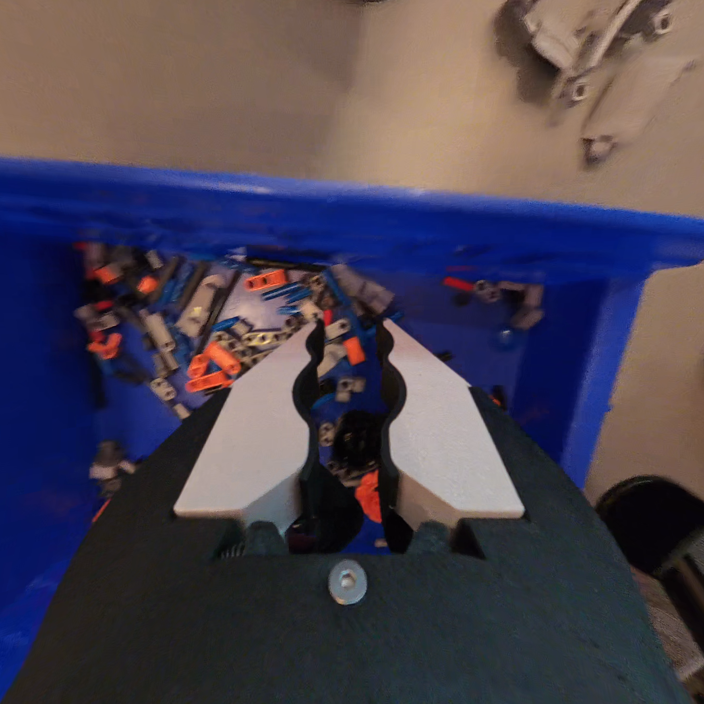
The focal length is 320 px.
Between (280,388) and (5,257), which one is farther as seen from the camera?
(5,257)

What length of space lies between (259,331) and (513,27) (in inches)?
7.84

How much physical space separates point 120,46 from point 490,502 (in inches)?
10.18

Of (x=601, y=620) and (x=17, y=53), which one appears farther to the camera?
(x=17, y=53)

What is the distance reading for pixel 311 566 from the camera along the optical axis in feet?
0.164

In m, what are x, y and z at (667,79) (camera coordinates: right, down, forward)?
(0.137, -0.118, 0.143)

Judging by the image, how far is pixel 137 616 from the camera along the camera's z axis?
0.148 ft

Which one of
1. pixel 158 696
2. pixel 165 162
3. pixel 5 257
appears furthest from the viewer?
pixel 165 162

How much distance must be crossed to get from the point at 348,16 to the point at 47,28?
0.154 m

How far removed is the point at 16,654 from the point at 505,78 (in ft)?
1.191

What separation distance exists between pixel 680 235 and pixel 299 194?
10.0 cm

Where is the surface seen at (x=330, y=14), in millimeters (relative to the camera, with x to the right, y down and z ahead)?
(-11, -166, 162)

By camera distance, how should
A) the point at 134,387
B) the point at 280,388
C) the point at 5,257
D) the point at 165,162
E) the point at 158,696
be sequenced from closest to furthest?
the point at 158,696 < the point at 280,388 < the point at 5,257 < the point at 165,162 < the point at 134,387

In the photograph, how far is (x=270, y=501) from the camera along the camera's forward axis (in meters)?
0.065

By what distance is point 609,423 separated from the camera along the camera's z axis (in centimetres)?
20.2

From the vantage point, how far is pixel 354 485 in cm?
20.6

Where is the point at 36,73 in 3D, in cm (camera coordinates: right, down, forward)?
(-16.6, -14.6, 17.2)

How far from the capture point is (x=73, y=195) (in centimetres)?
10.0

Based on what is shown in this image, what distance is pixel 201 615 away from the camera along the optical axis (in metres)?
0.045

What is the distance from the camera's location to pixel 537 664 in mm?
41

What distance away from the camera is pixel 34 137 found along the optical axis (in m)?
0.179

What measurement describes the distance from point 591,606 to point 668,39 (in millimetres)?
247

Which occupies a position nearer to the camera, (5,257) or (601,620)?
(601,620)
